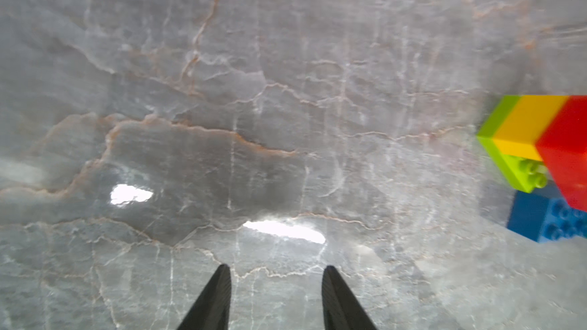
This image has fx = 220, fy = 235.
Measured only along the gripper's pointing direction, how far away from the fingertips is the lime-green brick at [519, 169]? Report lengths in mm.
66 mm
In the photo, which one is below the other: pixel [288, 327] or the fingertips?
pixel [288, 327]
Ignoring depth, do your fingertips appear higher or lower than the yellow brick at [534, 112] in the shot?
lower
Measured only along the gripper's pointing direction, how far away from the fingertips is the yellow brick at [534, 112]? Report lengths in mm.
63 mm
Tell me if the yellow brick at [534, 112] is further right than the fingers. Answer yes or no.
yes
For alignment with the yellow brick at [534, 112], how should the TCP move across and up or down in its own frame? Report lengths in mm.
right: 151 mm, up: 49 mm
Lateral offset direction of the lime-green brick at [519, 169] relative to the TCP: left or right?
right
